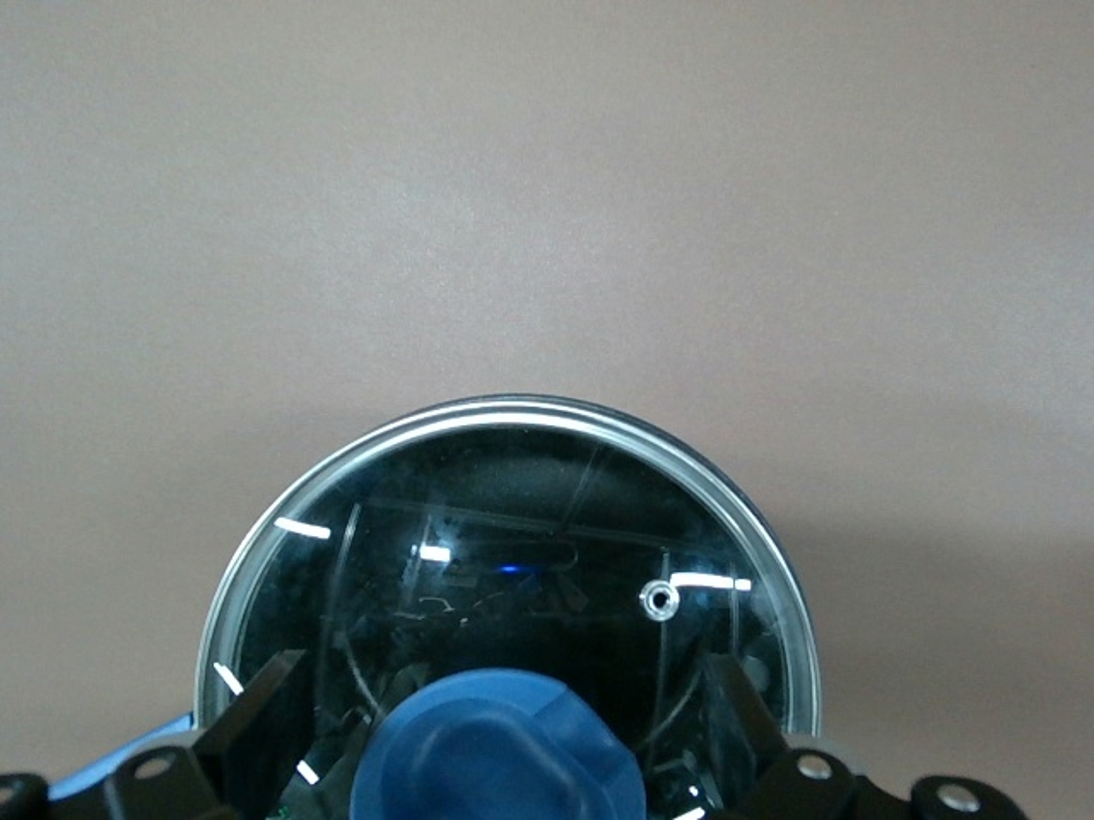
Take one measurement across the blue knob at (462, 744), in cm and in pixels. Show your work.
Actual span ≈ 5.3 cm
Opposite edges: (370, 744), (623, 744)
Span in the image = 623 − 370 = 253 px
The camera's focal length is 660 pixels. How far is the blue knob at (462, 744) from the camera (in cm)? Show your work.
Distance from the camera = focal length × actual span / span in the image = 660 × 5.3 / 253 = 13.8 cm
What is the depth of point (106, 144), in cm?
25.8
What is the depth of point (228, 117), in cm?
25.8
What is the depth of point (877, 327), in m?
0.264
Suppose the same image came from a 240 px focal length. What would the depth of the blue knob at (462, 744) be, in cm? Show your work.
Distance from the camera = focal length × actual span / span in the image = 240 × 5.3 / 253 = 5.0 cm
